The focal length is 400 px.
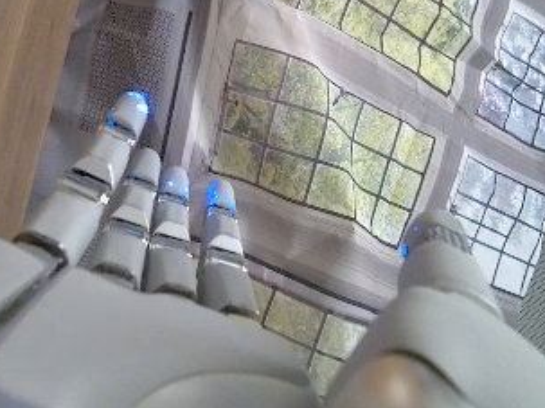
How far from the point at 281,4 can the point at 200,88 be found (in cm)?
14.1

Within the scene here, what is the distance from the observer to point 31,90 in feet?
1.299

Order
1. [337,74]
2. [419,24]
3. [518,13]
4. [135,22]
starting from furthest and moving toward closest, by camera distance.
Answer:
1. [518,13]
2. [419,24]
3. [337,74]
4. [135,22]

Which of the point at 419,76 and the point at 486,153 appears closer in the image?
the point at 419,76

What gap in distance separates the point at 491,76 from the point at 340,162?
326mm

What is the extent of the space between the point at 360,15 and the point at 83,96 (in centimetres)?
39.2

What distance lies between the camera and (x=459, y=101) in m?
0.664

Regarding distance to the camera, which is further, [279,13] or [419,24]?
[419,24]

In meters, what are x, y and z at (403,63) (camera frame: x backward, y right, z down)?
(-0.606, 0.183, -0.186)

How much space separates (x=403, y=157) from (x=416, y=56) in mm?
136

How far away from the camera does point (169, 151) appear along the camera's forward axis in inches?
20.57

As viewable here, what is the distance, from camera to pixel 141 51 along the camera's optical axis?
0.494 m

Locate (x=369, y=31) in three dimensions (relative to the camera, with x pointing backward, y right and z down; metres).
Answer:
(-0.587, 0.132, -0.225)

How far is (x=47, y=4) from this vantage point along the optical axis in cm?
38.4

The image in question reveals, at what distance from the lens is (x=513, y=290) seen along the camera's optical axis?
74.5 centimetres

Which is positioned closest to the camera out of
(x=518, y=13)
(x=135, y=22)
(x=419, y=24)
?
(x=135, y=22)

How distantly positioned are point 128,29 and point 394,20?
37.0cm

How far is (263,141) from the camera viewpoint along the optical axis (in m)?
0.528

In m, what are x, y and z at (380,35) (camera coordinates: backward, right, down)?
(-0.595, 0.148, -0.222)

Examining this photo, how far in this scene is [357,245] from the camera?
549mm

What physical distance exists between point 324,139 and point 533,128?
422 mm

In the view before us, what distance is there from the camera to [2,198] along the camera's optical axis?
0.387m

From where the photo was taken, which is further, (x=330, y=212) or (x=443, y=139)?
(x=443, y=139)
